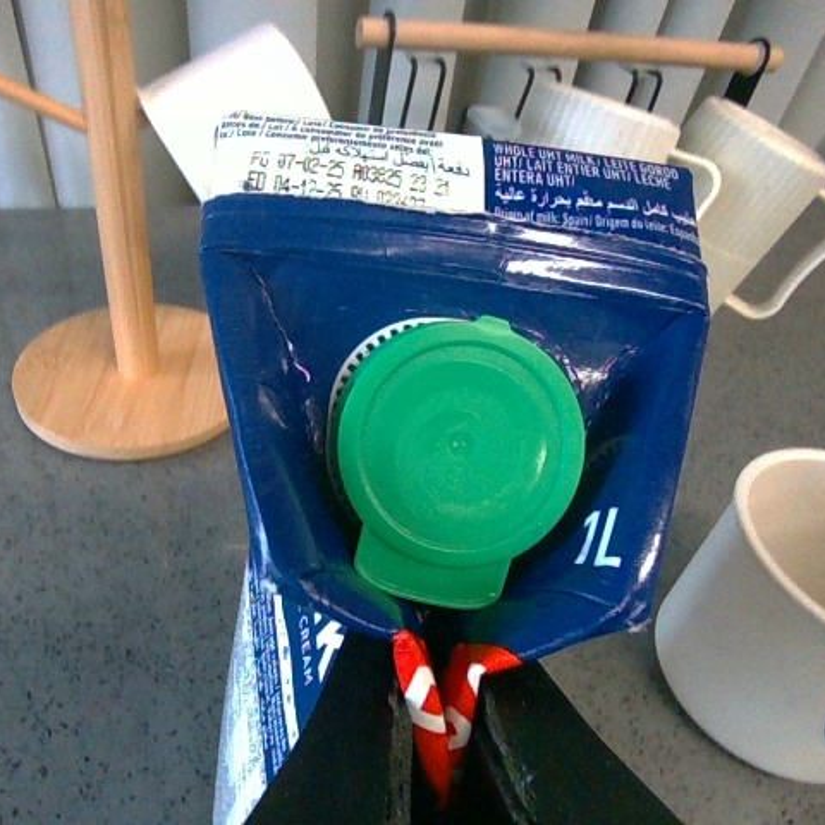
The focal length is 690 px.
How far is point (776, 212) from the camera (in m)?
0.34
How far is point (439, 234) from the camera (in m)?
0.09
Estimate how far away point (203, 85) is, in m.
0.28
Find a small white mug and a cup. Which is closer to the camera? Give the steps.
Small white mug: at (571, 119), depth ≈ 32.1 cm
Cup: at (777, 617), depth ≈ 20.8 cm
Depths: 20.8 < 32.1
Closer to the camera: cup
